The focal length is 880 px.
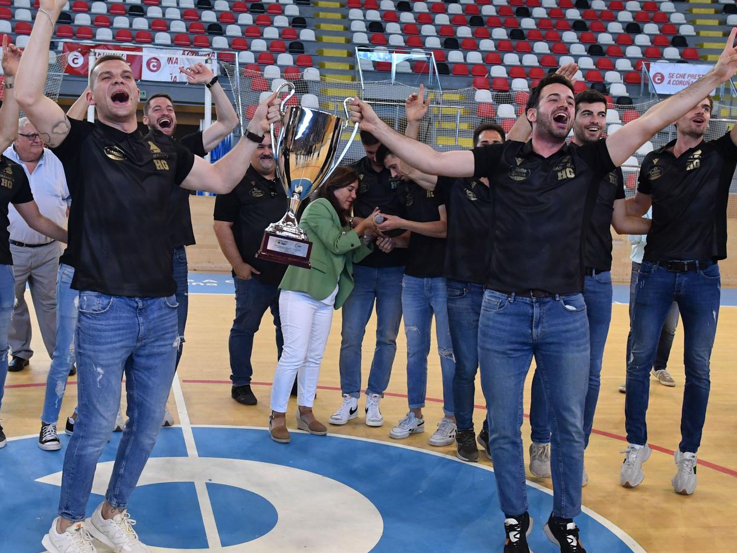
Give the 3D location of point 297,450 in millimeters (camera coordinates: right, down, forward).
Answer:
(-468, 1145, 5773)

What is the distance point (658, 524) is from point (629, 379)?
90 centimetres

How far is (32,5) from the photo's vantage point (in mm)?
22293

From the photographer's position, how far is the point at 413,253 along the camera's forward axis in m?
6.08

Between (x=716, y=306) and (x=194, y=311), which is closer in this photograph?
(x=716, y=306)

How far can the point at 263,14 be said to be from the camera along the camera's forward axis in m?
24.2

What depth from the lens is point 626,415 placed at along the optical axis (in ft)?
17.6

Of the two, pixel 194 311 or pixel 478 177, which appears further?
pixel 194 311

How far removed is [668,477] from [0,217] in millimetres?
4527

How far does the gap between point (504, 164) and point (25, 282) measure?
14.6ft

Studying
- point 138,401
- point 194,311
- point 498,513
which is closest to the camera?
point 138,401

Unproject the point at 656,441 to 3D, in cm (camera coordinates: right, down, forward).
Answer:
(209, 120, 647)

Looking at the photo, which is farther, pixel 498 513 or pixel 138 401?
pixel 498 513

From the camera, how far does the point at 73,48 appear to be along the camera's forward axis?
18.4m

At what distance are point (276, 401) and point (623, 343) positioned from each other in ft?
20.1

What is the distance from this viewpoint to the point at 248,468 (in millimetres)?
5317

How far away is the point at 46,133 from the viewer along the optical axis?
11.5 ft

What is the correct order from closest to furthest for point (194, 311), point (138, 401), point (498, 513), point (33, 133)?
point (138, 401) < point (498, 513) < point (33, 133) < point (194, 311)

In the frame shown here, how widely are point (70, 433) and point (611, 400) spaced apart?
4.58 meters

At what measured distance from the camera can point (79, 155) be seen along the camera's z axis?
3.70 m

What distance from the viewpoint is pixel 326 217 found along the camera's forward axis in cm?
589

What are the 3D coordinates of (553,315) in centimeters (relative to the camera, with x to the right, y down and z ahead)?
(85, 18, 408)

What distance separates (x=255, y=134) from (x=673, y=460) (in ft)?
12.5
